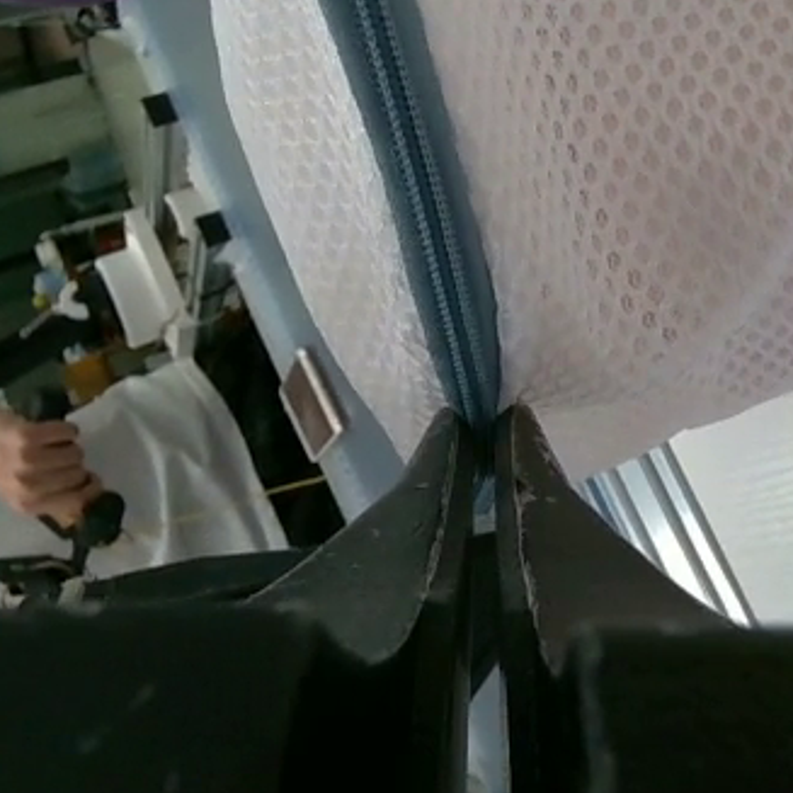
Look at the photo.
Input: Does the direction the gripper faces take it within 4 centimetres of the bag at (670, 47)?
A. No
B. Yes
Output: A.
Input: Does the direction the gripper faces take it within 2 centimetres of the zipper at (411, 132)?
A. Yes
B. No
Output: B.
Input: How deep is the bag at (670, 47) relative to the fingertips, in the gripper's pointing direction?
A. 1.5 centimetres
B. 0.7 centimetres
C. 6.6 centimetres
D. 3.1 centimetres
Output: D.
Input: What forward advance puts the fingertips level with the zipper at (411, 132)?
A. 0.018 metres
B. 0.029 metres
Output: A.
